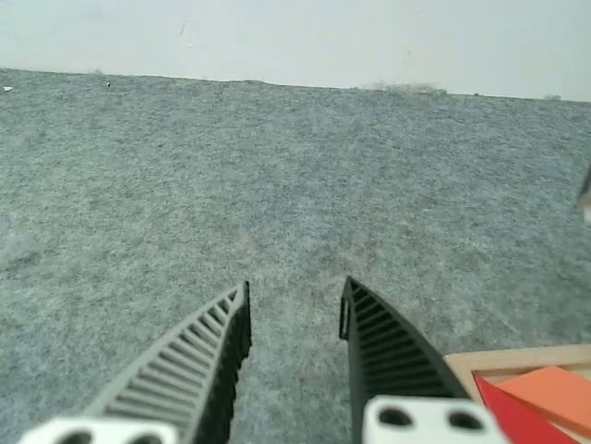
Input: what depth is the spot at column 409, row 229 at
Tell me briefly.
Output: Close to 253 mm.
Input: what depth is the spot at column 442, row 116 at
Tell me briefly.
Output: Close to 353 mm.
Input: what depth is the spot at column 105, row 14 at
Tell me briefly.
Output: Close to 346 mm.
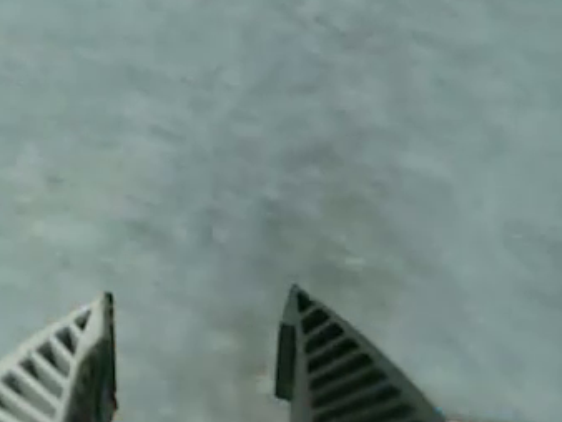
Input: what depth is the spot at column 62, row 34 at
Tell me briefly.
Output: Close to 321 mm.
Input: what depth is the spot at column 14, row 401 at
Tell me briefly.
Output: Close to 97 mm.
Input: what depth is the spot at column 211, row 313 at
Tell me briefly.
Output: Close to 308 mm.
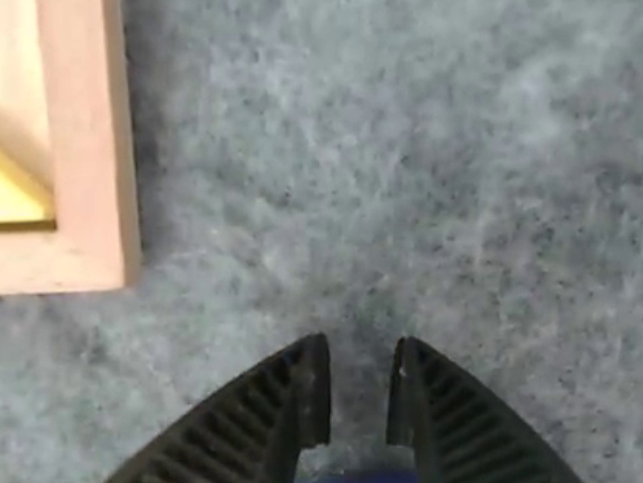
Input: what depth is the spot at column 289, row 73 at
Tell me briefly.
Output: Close to 119 mm.
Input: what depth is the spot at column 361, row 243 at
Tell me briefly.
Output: Close to 123 mm.
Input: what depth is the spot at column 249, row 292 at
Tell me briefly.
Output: Close to 124 mm.
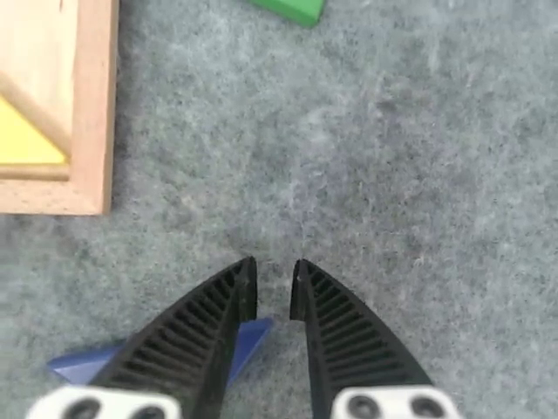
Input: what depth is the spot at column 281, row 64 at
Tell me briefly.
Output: Close to 142 mm.
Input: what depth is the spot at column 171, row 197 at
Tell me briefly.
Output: Close to 131 mm.
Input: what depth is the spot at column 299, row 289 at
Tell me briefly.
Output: Close to 117 mm.
